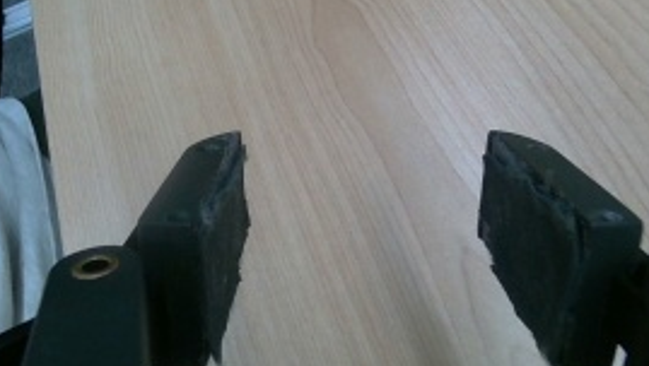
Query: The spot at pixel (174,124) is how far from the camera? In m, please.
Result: 0.199 m
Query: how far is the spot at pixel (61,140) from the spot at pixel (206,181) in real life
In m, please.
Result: 0.149 m
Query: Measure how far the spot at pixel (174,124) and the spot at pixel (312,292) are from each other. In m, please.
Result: 0.085 m
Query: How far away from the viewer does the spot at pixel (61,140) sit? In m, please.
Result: 0.205 m
